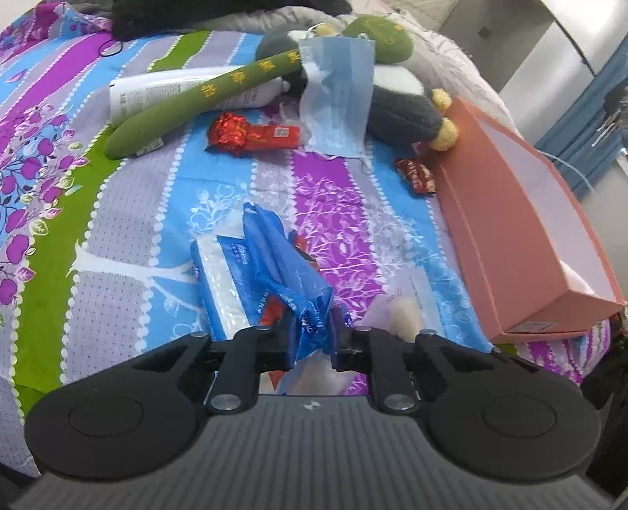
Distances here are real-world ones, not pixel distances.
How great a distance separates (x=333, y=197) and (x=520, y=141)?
0.41 m

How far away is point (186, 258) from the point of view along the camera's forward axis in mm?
207

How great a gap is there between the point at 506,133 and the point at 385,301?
431 mm

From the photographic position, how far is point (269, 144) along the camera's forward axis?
0.30 metres

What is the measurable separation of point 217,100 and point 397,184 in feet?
0.82

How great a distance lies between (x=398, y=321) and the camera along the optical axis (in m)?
0.20

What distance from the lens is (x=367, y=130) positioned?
0.38 metres

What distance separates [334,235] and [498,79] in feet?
6.80

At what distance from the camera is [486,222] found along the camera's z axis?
29.7 cm

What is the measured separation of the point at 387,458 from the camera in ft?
0.14

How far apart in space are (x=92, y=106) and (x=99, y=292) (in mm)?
241

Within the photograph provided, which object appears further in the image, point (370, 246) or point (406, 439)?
point (370, 246)

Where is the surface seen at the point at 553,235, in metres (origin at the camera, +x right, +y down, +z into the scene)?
(0.480, -0.023, 0.444)

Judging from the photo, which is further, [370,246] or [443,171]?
[443,171]

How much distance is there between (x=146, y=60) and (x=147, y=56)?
0.02 m

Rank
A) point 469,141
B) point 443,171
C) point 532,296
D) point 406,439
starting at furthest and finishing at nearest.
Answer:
point 443,171, point 469,141, point 532,296, point 406,439

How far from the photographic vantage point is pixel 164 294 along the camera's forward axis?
0.19 m

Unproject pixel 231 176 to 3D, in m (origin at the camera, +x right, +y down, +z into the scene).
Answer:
(-0.080, -0.068, 0.273)

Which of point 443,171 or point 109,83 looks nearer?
point 109,83

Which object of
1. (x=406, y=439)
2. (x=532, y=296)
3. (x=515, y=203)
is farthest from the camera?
(x=515, y=203)

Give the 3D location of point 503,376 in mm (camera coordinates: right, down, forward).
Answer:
(51, 35, 61)

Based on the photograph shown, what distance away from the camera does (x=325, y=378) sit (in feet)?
0.50

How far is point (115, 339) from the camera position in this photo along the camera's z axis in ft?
0.51
